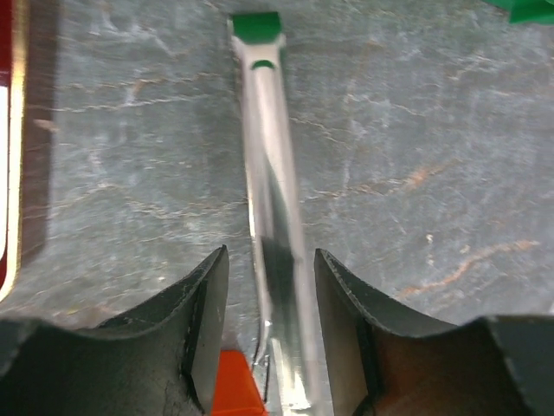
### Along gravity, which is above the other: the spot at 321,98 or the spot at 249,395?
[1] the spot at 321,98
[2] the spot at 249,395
[2]

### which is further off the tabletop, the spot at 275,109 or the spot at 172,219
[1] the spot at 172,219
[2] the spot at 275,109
[2]

